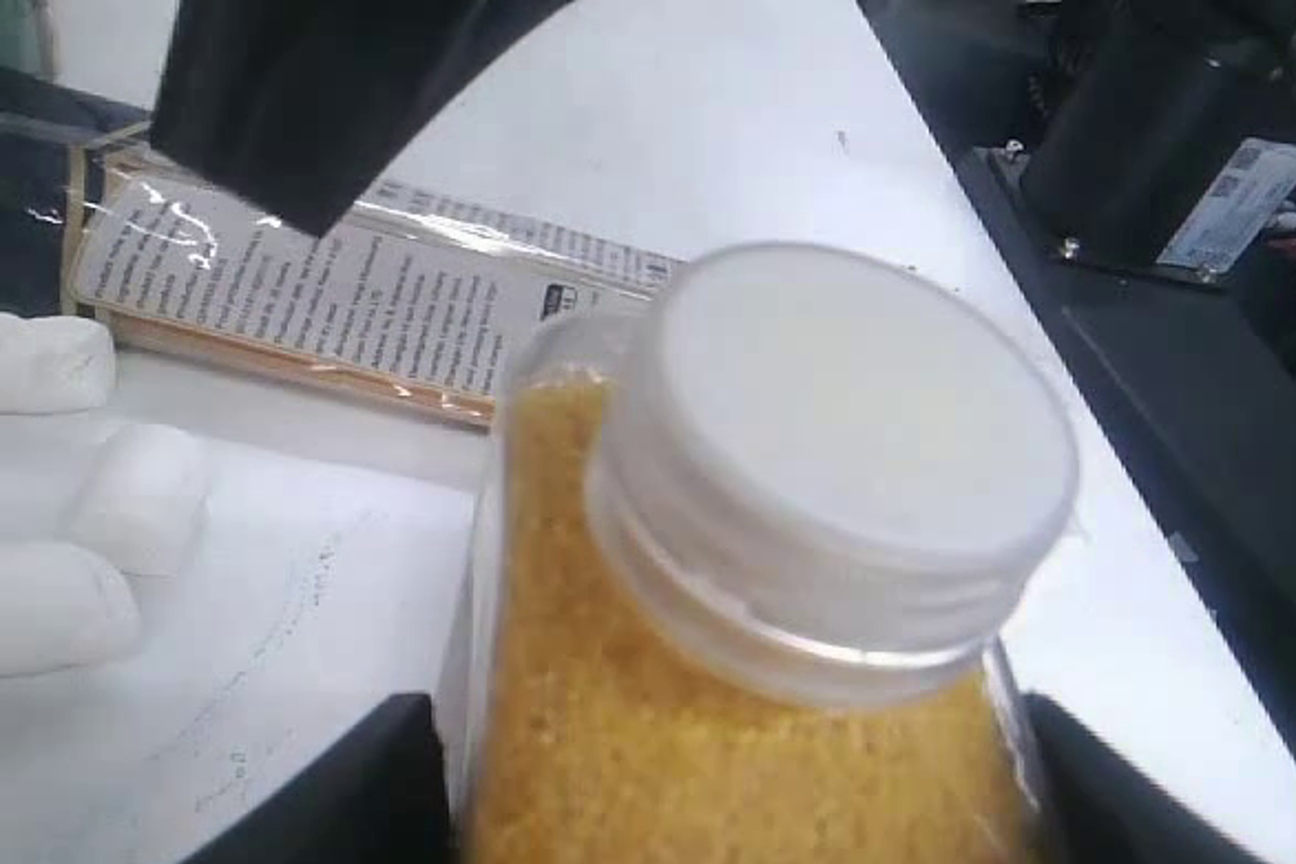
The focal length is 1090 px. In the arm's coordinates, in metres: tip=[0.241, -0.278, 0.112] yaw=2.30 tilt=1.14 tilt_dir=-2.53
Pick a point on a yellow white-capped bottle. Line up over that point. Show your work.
Yellow white-capped bottle: at (753, 732)
Spot straight below the gripper: (720, 771)
Gap right in the picture ~ -0.004 m
Gap up in the picture ~ -0.012 m (measured parallel to the ground, though from here the point appears above the landing spot)
Picture right, in the arm's axes = (cos(yaw), sin(yaw)) = (cos(2.30), sin(2.30)) = (-0.666, 0.746)
Picture up, in the arm's axes = (-sin(yaw), cos(yaw)) = (-0.746, -0.666)
Move = gap right * picture right + gap up * picture up = -0.004 * (-0.666, 0.746) + (-0.012) * (-0.746, -0.666) = (0.012, 0.005) m
New position = tip + move = (0.241, -0.278) + (0.012, 0.005) = (0.253, -0.273) m
Length of the move = sqrt(0.012**2 + 0.005**2) = 0.013 m
Lined up to begin with (within 0.02 m)? 0.013 < 0.02, so yes
